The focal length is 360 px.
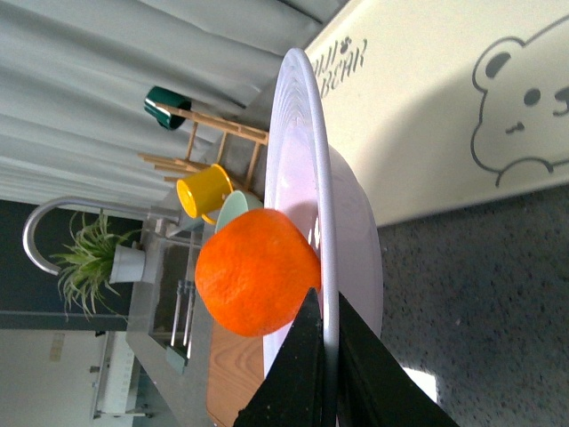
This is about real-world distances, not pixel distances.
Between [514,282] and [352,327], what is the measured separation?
160mm

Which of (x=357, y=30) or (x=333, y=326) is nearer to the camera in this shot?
(x=333, y=326)

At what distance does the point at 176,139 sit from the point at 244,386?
23.62 inches

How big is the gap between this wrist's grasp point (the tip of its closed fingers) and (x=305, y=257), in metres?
0.06

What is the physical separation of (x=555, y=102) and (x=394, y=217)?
125 mm

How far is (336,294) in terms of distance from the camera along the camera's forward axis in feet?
0.27

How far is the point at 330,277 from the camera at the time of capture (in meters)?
0.08

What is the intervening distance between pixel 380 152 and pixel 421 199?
2.76 inches

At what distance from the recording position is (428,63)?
27.9cm

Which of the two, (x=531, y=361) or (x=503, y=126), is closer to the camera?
(x=531, y=361)

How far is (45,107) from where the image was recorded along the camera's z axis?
0.70 meters

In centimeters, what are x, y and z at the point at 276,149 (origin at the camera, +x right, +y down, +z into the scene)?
(-0.5, -4.4, 22.8)

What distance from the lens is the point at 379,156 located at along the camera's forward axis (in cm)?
31.4

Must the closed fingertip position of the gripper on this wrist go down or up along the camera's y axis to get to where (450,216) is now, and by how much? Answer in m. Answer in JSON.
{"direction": "up", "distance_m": 0.023}

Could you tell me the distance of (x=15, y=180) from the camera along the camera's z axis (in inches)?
48.15

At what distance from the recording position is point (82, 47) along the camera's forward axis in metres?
0.55

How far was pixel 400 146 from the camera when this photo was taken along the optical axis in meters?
0.29

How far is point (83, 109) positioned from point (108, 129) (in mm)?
61

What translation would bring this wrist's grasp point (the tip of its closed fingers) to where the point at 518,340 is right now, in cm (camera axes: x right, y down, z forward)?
(11.7, 4.3, 8.7)

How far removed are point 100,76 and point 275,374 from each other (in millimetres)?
717

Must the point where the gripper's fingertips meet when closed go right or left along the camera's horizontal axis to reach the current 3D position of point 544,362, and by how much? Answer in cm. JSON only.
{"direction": "right", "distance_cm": 12.1}

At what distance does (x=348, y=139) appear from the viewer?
36.5 cm

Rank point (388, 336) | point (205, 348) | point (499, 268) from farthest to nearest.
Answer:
point (205, 348) → point (388, 336) → point (499, 268)

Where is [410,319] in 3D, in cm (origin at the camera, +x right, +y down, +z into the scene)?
(9.1, 7.4, 25.6)

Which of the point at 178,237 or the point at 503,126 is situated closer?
the point at 503,126

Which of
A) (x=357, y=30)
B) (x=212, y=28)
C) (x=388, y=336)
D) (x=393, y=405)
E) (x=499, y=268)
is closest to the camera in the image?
(x=393, y=405)

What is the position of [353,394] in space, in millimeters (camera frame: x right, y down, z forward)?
(14, 35, 70)
